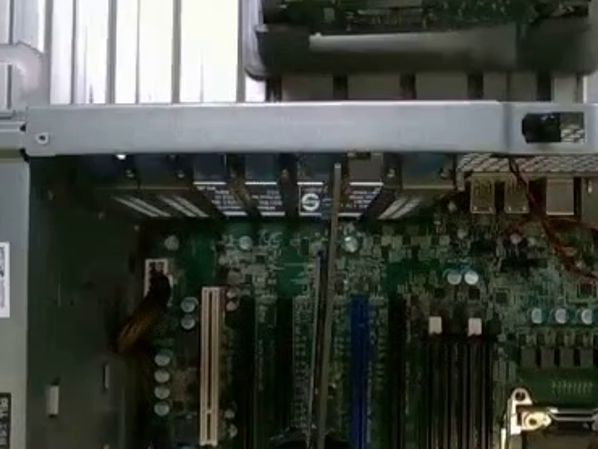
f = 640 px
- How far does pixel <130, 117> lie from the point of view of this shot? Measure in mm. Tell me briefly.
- The camera sees pixel <130, 117> at a depth of 210 mm.
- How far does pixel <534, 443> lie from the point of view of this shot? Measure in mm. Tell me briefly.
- The camera sees pixel <534, 443> at a depth of 342 mm.
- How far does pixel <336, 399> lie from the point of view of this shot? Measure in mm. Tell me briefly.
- The camera sees pixel <336, 399> at a depth of 347 mm.
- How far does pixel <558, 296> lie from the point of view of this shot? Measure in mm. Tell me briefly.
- The camera sees pixel <558, 296> at a depth of 354 mm.
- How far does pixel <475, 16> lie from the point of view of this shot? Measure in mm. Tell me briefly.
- The camera sees pixel <475, 16> at a depth of 337 mm.
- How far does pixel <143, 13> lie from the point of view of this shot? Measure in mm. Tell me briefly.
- The camera sees pixel <143, 13> at a depth of 388 mm.
